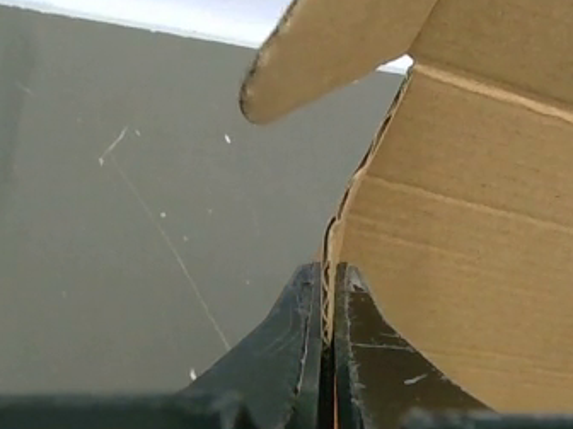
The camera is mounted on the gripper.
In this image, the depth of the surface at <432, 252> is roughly 17.0 centimetres.
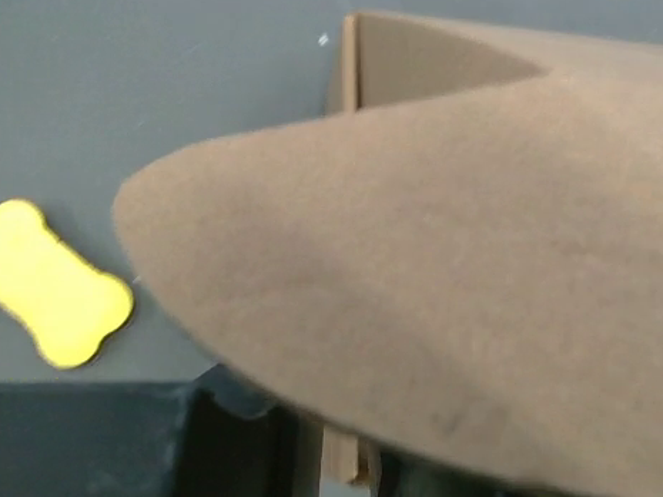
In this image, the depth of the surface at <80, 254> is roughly 24.4 centimetres.
